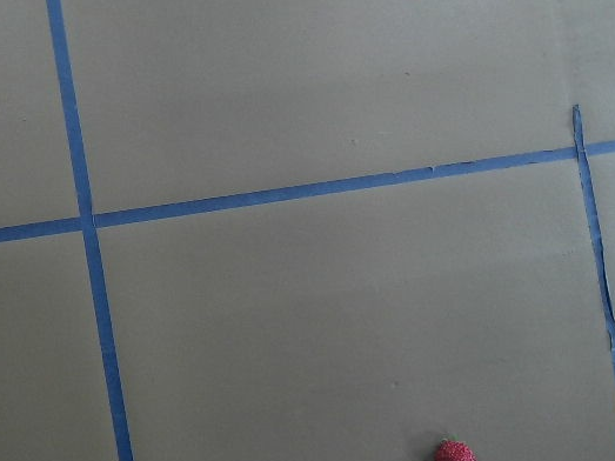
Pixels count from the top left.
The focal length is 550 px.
Input: what is distance of pixel [528, 207] to the camera
Use inches.
Output: The distance from the camera to pixel [528, 207] is 18.0 in.
Input: Please tell me the depth of pixel [346, 49] as seen from the camera. Use inches.
Output: The distance from the camera to pixel [346, 49] is 17.2 in.
Input: Find the real distance, not the image one, between pixel [115, 238] and pixel [394, 372]. Use inches.
Output: The segment joining pixel [115, 238] and pixel [394, 372] has a length of 9.2 in.
Input: how far is it pixel [483, 416] to pixel [346, 49]
Use inches.
Output: The real-world distance between pixel [483, 416] and pixel [346, 49] is approximately 12.2 in.
Input: Using depth, how far is pixel [528, 207] from pixel [185, 142]? Use inches.
Output: Pixel [185, 142] lies at a distance from pixel [528, 207] of about 11.1 in.
Input: Give the depth of pixel [394, 372] relative to the camera. Use inches.
Output: The range from the camera to pixel [394, 372] is 16.7 in.
Input: So how far away from us is pixel [185, 142] in this picture? Use inches.
Output: Pixel [185, 142] appears at a camera distance of 16.0 in.
